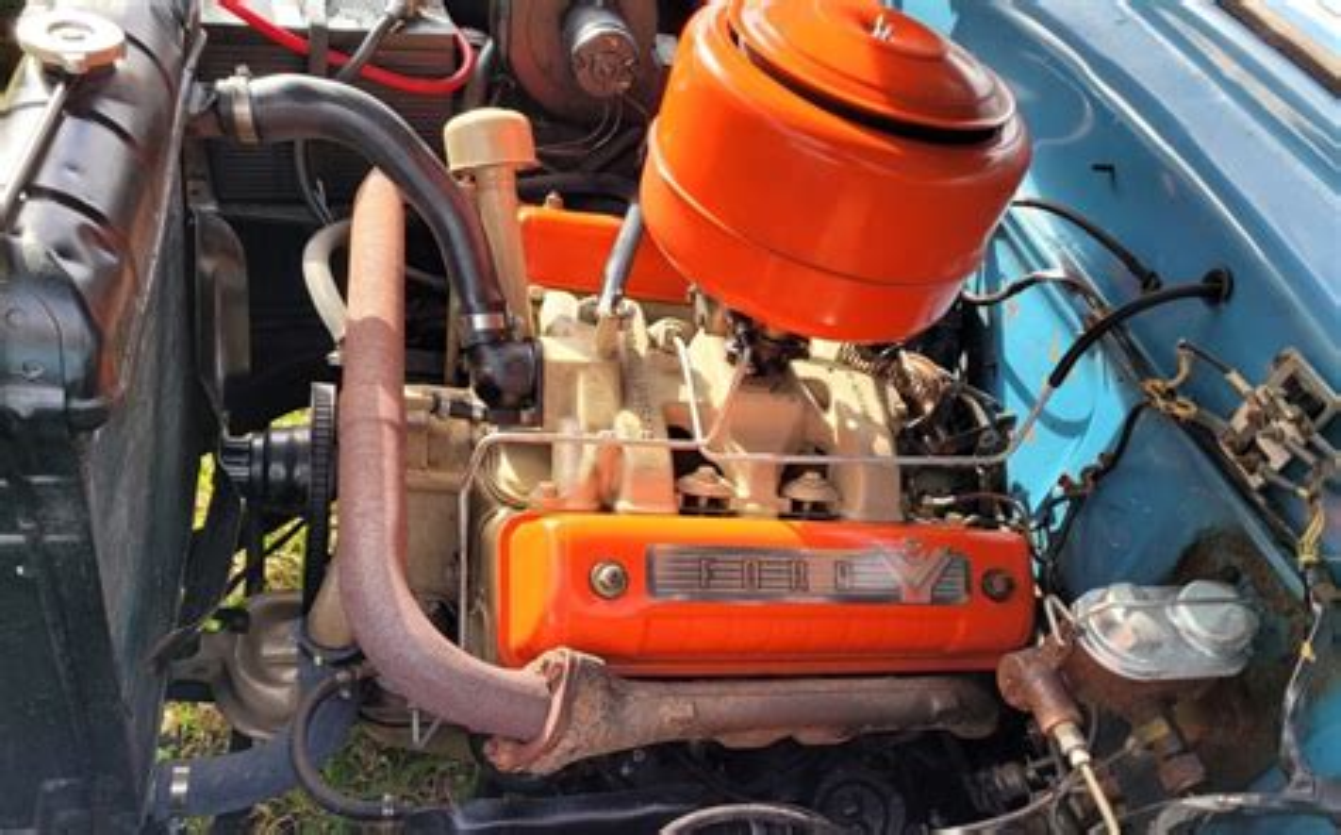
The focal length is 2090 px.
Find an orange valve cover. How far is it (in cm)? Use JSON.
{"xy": [762, 592], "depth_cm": 189.8}
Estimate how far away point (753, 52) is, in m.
1.774
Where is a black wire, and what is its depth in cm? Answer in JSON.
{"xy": [1138, 307], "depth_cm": 194.6}
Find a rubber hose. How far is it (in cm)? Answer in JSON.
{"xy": [386, 154], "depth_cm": 194.5}
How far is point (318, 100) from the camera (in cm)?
191.1
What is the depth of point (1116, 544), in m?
2.020
